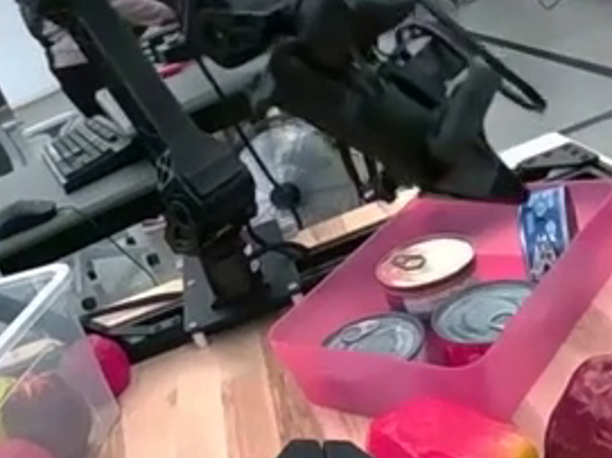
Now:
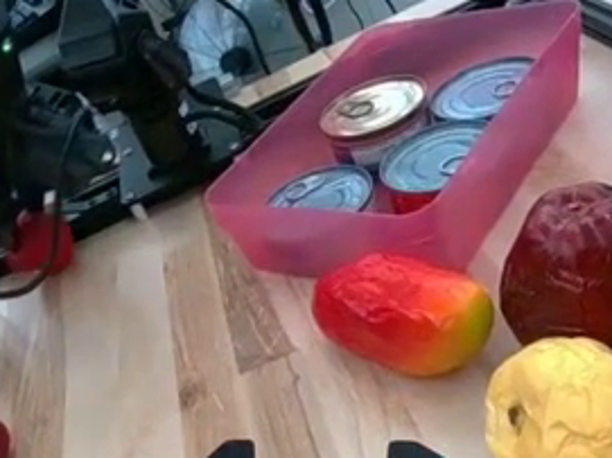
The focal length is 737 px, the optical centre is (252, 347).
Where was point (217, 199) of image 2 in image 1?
[279, 337]
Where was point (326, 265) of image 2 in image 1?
[379, 405]
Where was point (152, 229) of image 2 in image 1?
[211, 356]
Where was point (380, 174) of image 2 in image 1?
[431, 323]
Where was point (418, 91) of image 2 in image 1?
[468, 250]
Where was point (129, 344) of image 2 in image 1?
out of view
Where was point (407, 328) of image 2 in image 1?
out of view
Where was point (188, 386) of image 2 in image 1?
out of view
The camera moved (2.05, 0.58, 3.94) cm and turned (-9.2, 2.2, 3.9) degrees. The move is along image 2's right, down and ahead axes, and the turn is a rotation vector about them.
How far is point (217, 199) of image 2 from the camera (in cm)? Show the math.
Match in image 1: (279, 337)
Lens distortion: small
Without the rotation = (279, 337) rotated by (9.2, -2.2, -3.9) degrees = (246, 217)
Shift in x = 246 - 217 = 29 px
Pixels from centre = 246 - 252 = -6 px
Depth = (focal length * move right - pixels from centre * move ahead) / shift = (737 * 2.05 - (-6) * 3.94) / 29 = (1510.85 - (-23.64)) / 29 = 1534.49 / 29 = 52.9 cm
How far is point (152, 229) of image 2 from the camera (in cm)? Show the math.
Match in image 1: (211, 356)
Lens distortion: small
Without the rotation = (211, 356) rotated by (9.2, -2.2, -3.9) degrees = (179, 241)
Shift in x = 179 - 152 = 27 px
Pixels from centre = 179 - 252 = -73 px
Depth = (focal length * move right - pixels from centre * move ahead) / shift = (737 * 2.05 - (-73) * 3.94) / 27 = (1510.85 - (-287.62)) / 27 = 1798.47 / 27 = 66.6 cm
